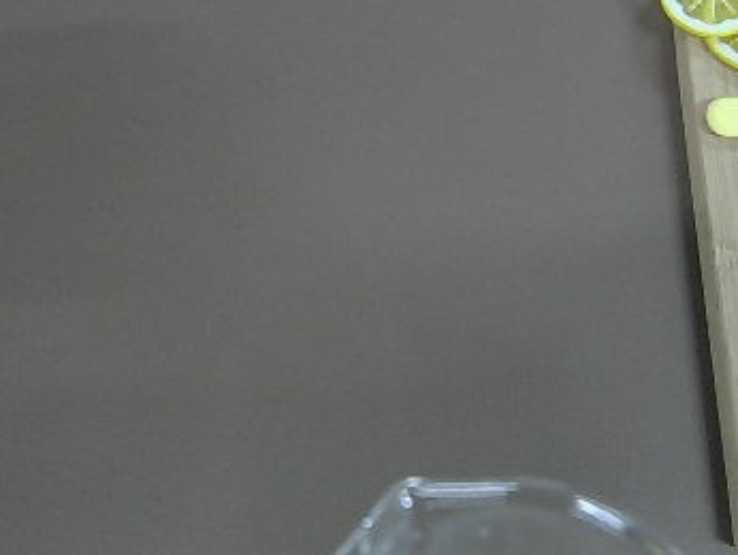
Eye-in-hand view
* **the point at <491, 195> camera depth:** 20.7 in
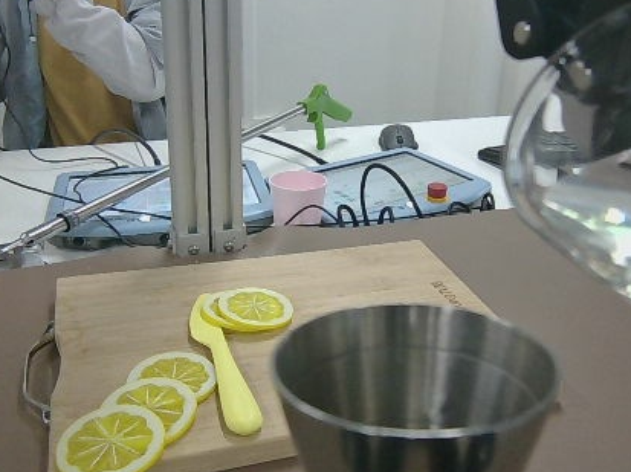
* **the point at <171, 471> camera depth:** 16.1 in
